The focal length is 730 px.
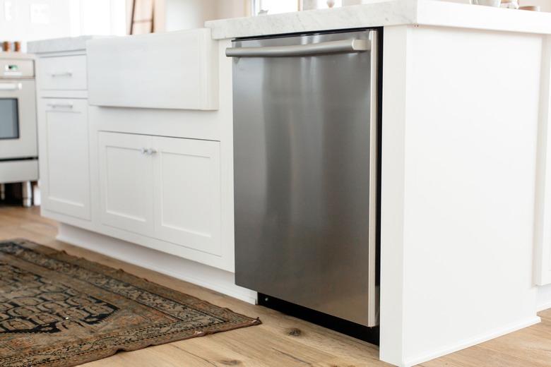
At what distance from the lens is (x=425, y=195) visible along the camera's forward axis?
75.7 inches

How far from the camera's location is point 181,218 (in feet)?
9.02

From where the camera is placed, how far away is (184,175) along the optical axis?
2.70 meters

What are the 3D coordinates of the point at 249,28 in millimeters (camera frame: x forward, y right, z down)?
(2301, -84, -491)

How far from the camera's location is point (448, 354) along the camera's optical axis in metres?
2.03

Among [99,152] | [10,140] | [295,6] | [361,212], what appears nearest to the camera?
[361,212]

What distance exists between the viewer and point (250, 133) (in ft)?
7.63

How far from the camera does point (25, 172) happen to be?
4641 mm

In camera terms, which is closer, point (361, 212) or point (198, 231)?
point (361, 212)

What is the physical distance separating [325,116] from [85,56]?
61.7 inches

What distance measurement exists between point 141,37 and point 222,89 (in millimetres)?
520

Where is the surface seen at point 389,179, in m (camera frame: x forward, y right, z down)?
(1.89, 0.30, -0.01)

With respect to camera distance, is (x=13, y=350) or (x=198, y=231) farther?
(x=198, y=231)

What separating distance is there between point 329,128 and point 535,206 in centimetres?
74

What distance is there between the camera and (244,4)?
4.28 m

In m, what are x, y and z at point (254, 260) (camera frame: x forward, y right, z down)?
(2.36, -0.07, 0.25)

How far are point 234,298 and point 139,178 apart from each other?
2.29ft

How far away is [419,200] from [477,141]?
291mm

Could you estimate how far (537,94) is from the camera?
2.23 metres

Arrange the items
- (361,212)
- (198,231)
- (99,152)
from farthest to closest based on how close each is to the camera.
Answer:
(99,152)
(198,231)
(361,212)

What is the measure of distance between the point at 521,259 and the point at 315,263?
0.66 metres

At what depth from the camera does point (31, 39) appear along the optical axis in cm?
520
